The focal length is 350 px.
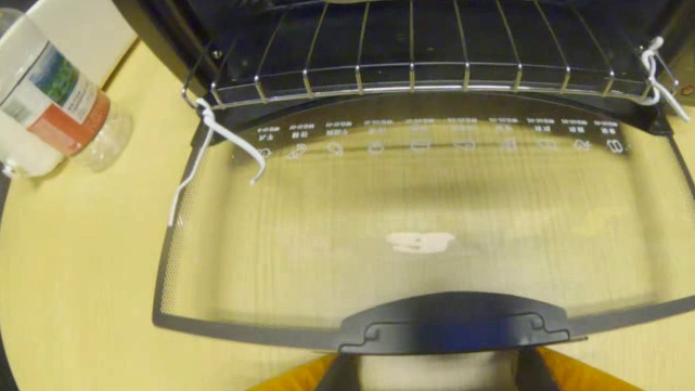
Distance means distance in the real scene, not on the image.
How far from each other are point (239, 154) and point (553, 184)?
188 millimetres

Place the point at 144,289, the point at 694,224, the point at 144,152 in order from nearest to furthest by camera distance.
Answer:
the point at 694,224 < the point at 144,289 < the point at 144,152

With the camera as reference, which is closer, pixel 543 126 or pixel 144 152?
pixel 543 126

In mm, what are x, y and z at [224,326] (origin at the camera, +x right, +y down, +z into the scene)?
(-70, 77, 167)

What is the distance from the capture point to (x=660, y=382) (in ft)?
0.324

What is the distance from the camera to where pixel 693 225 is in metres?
0.128

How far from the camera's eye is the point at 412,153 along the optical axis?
0.616 ft

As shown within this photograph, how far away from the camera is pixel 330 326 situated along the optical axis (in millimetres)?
155

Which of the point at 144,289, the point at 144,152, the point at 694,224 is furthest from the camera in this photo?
the point at 144,152

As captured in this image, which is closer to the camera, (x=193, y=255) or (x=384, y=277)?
(x=384, y=277)

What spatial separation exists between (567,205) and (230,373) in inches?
8.28

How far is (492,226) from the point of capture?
0.160 metres

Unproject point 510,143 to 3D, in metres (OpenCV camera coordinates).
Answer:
(0.090, -0.034, 0.178)

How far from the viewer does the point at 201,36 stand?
15.8 cm

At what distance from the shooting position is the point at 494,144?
0.179 m

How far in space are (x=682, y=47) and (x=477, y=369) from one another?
0.700 feet

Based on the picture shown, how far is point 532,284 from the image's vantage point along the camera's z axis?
0.142 meters

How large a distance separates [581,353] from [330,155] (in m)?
0.181

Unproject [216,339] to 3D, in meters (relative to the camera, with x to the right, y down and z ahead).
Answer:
(-0.078, 0.088, 0.169)

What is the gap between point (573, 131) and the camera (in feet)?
0.563

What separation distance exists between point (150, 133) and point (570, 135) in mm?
309

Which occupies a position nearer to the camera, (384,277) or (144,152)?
(384,277)

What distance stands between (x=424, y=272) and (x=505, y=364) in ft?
0.213
